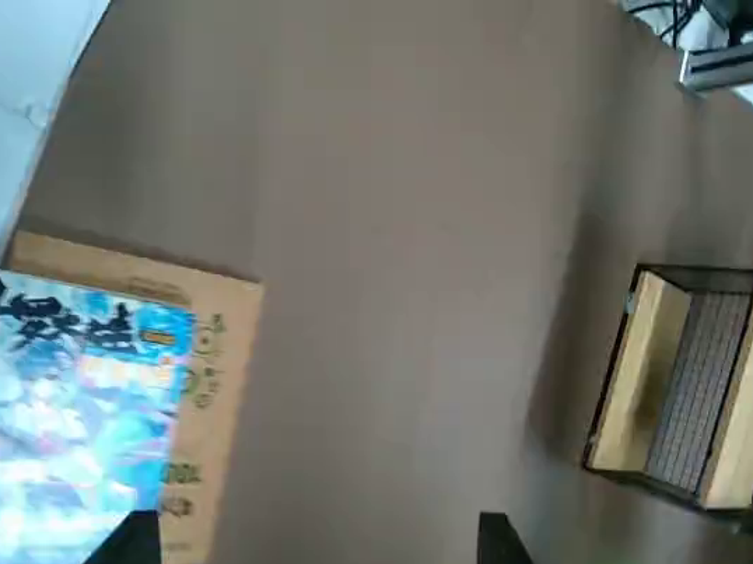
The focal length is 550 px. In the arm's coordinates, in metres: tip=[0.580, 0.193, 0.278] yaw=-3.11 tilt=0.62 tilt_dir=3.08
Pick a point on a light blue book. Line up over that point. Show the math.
Light blue book: pixel (45, 420)
Going straight down, the gripper lands at: (128, 367)
Error right in the picture: about -0.050 m
Error up in the picture: about -0.028 m
Picture right, in the arm's axes = (cos(yaw), sin(yaw)) = (cos(-3.11), sin(-3.11)) = (-1.000, -0.032)
Picture up, in the arm's axes = (-sin(yaw), cos(yaw)) = (0.032, -1.000)
Move = error right * picture right + error up * picture up = -0.050 * (-1.000, -0.032) + (-0.028) * (0.032, -1.000) = (0.049, 0.030) m
New position = tip + move = (0.580, 0.193) + (0.049, 0.030) = (0.629, 0.223) m
Distance to move = sqrt(0.049^2 + 0.030^2) = 0.057 m
Lined up before moving (within 0.02 m)? 0.057 >= 0.02, so no
